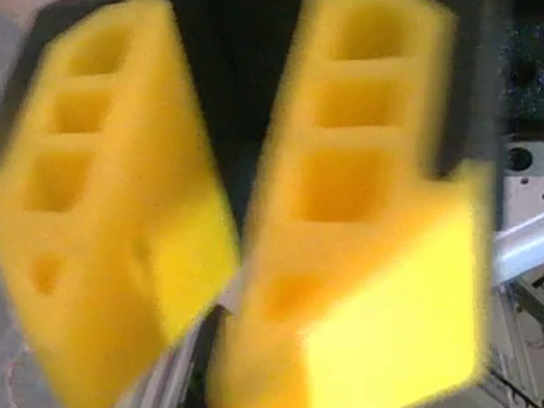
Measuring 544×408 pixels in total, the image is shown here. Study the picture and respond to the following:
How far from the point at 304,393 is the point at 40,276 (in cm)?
3.4

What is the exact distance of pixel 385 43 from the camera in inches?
3.61

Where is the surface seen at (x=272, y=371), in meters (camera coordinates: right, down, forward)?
(0.000, 0.018, 0.070)

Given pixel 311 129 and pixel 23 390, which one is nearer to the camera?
pixel 311 129

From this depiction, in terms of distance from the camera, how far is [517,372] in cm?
101.6

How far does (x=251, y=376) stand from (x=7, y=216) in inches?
1.54

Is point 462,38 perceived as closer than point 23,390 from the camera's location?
Yes

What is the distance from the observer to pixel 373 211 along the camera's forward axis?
7.6 centimetres

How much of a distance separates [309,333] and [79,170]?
1.66 inches

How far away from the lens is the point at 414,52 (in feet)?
0.272

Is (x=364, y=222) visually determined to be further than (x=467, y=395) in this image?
No

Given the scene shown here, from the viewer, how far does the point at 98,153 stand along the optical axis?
0.090 meters

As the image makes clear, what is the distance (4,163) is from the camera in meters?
0.093

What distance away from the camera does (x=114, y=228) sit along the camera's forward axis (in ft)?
0.277

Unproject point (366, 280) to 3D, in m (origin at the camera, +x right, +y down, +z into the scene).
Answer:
(0.009, 0.008, 0.068)

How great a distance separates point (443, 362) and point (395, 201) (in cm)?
2.0

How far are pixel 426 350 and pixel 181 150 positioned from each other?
0.049 metres

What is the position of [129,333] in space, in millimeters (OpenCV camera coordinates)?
(-19, 17, 86)

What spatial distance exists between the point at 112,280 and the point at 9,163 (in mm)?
24

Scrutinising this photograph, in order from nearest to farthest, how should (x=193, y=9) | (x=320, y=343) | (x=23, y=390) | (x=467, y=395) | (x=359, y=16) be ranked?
(x=320, y=343) → (x=359, y=16) → (x=193, y=9) → (x=23, y=390) → (x=467, y=395)

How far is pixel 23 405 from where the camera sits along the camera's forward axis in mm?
424

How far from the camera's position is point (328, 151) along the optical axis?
7.9 cm

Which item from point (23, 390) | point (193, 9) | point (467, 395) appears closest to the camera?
point (193, 9)
